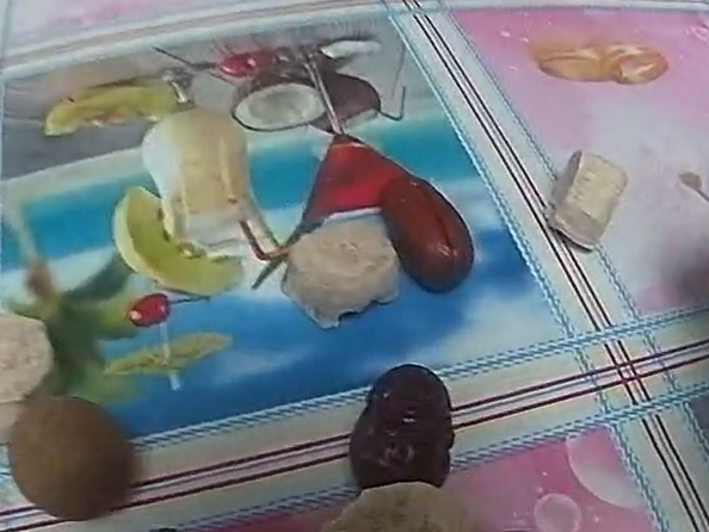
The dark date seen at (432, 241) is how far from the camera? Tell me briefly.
Roughly 6 in from the viewpoint.
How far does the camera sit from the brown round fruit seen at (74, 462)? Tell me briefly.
The brown round fruit seen at (74, 462) sits about 5 in away.
